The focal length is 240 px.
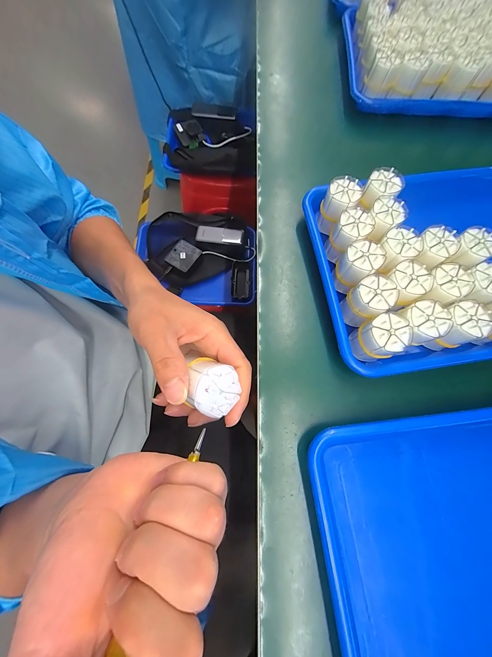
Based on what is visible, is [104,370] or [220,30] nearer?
[104,370]

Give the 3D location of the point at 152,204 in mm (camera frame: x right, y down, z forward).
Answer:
(-512, -681, 1338)

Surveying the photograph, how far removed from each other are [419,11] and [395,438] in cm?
62.3

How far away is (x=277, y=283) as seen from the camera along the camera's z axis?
1.084ft

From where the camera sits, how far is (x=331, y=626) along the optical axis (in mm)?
216

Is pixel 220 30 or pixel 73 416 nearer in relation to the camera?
pixel 73 416

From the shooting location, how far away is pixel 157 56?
0.800 meters

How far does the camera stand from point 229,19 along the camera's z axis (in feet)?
2.121

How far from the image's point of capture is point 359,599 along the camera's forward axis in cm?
21.1

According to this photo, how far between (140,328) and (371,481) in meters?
0.265

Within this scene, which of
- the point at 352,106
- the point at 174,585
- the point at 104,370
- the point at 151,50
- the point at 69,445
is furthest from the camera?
the point at 151,50

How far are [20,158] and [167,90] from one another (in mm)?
956

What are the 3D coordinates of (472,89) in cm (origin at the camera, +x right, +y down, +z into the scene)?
(35.3, -37.2, 38.0)

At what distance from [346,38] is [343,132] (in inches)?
6.02

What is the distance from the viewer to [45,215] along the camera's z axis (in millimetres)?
267

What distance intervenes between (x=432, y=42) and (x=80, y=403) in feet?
2.298

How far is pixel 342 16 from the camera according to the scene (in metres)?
0.450

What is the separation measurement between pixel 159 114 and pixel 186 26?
1.080 ft

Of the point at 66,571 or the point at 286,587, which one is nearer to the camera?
the point at 66,571

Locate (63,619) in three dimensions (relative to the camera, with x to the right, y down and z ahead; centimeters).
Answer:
(-7.7, 12.2, 10.3)

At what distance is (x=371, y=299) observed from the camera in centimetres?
23.8

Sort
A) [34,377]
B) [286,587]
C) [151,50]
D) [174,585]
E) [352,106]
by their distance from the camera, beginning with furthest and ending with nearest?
[151,50] > [352,106] > [34,377] > [286,587] > [174,585]

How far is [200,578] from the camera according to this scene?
0.334ft
